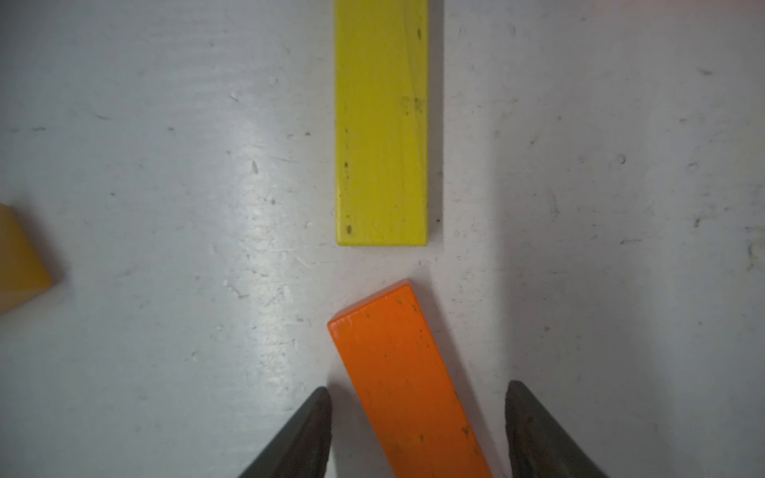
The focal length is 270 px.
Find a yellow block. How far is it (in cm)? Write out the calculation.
Pixel: (381, 124)
Endpoints: (334, 123), (428, 123)
Span in pixels = 428 - 334 = 94 px
True span ≈ 2.9 cm
Depth = focal length × true span / span in pixels = 270 × 2.9 / 94 = 8.3 cm
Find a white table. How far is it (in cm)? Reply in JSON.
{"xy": [165, 165], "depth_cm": 9.1}
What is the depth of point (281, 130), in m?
0.093
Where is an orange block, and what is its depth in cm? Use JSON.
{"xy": [397, 373], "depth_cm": 8.5}
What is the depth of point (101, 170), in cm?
8.9
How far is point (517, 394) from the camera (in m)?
0.085
